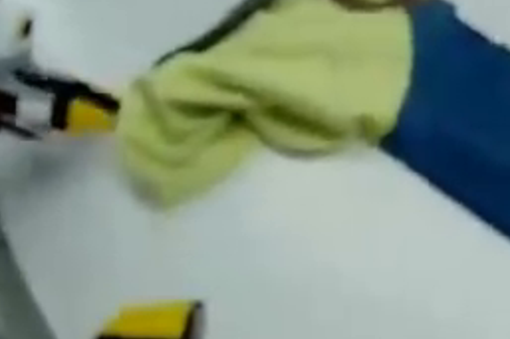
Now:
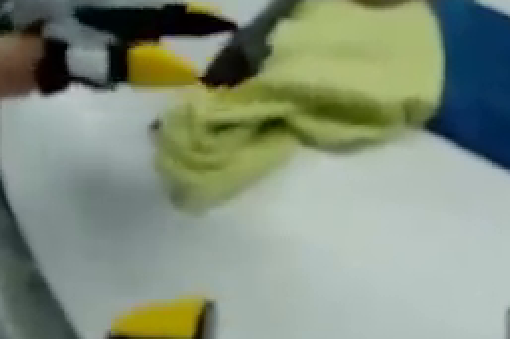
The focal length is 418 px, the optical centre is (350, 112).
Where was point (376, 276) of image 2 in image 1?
[310, 288]
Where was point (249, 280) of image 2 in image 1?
[194, 275]
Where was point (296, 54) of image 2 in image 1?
[267, 50]
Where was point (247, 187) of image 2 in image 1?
[204, 182]
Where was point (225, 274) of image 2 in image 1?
[174, 266]
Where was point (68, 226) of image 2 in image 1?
[37, 199]
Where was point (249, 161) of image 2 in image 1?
[208, 155]
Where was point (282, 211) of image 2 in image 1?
[233, 211]
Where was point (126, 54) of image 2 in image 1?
moved
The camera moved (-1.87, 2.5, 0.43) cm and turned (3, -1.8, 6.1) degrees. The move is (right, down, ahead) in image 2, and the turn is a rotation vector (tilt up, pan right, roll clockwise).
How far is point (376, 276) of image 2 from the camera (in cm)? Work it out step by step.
Same point in image 1: (310, 288)
Lens distortion: too large to triangulate
Depth by eye ~ 21.5 cm
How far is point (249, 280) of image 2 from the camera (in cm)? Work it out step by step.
Same point in image 1: (194, 275)
Lens distortion: too large to triangulate
Depth by eye ~ 23.1 cm
